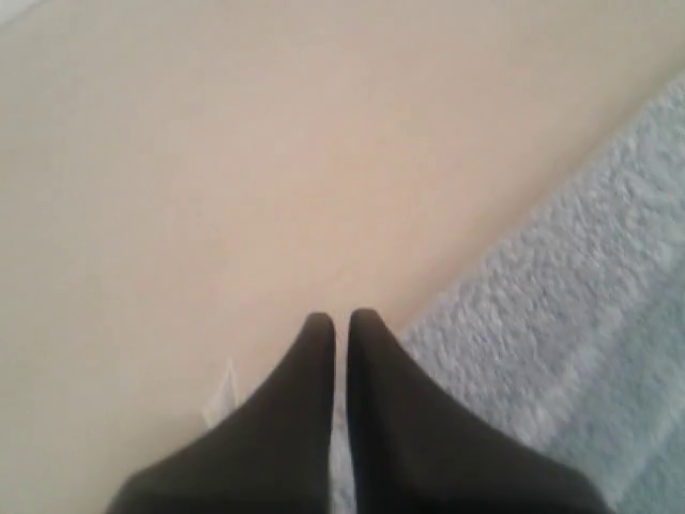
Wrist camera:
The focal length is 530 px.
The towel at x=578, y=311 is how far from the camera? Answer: 152 mm
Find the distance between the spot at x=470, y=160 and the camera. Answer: 183 mm
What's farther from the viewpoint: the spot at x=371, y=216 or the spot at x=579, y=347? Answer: the spot at x=371, y=216
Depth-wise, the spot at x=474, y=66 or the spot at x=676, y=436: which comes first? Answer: the spot at x=676, y=436
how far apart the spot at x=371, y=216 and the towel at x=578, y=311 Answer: 72 mm
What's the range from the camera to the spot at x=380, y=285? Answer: 175 mm
